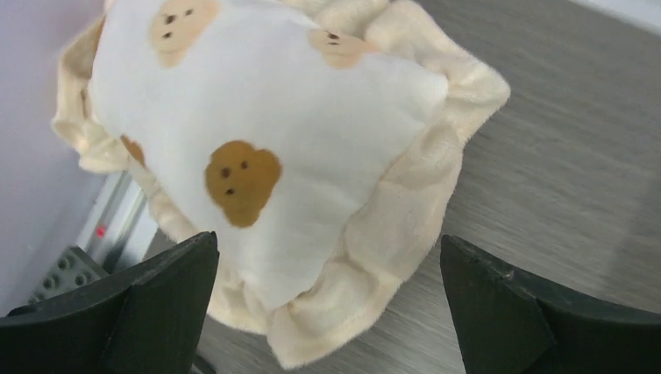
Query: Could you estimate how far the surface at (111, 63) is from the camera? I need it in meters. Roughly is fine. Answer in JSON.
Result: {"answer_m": 0.21}
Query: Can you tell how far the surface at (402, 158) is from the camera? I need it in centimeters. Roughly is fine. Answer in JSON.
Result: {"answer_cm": 16}
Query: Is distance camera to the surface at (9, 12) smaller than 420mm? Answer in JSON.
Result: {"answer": true}
